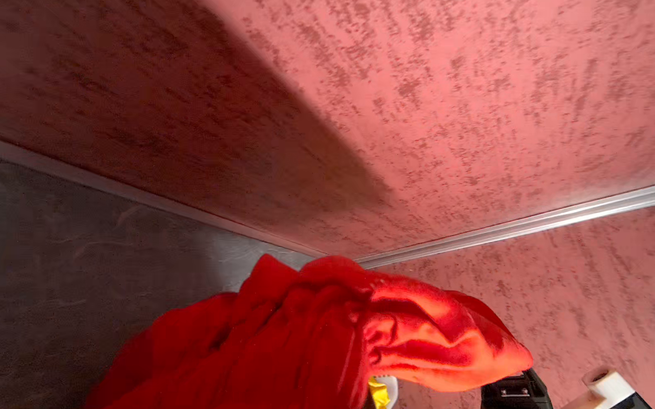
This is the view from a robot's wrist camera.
**Question:** Find the depth of the spot at pixel (108,30). Answer in a sentence.
**Answer:** The depth is 10.0 inches.

**Question:** What's the camera depth reading for the spot at pixel (226,273)? Answer in a sentence.
**Answer:** It's roughly 22.1 inches from the lens.

**Question:** Depth to the spot at pixel (323,391), please. Answer in a sentence.
**Answer:** I'd estimate 2.6 inches.

**Question:** closest to cam between the spot at pixel (362,121) and the spot at pixel (262,54)? Tell me briefly.
**Answer:** The spot at pixel (262,54), I think.

**Question:** Tell me how much more distant the spot at pixel (479,293) is than the spot at pixel (305,118). Tell me briefly.
**Answer:** Estimated 16.8 inches.

**Question:** How far does the spot at pixel (479,293) sit from the spot at pixel (226,273)? Answer in a sentence.
**Answer:** It's about 26.8 inches.

